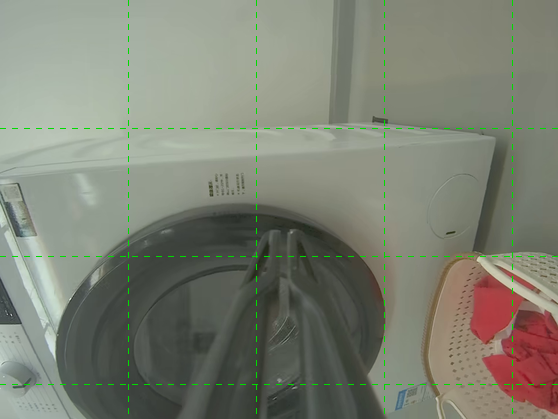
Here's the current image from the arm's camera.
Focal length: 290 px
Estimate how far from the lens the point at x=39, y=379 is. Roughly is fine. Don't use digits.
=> Four hundred sixty-two millimetres.
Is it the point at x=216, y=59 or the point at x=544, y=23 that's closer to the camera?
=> The point at x=544, y=23.
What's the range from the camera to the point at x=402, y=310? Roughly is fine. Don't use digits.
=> Five hundred five millimetres.
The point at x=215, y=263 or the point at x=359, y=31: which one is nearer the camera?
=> The point at x=215, y=263.
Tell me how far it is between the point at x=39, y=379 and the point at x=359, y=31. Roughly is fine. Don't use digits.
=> One thousand two hundred eight millimetres.
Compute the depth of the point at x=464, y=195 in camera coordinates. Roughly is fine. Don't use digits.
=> Four hundred sixty-two millimetres.
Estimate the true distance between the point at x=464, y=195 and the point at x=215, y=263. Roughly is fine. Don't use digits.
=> Four hundred sixteen millimetres.
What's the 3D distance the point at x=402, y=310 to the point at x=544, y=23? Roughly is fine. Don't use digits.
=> Four hundred ninety-two millimetres.
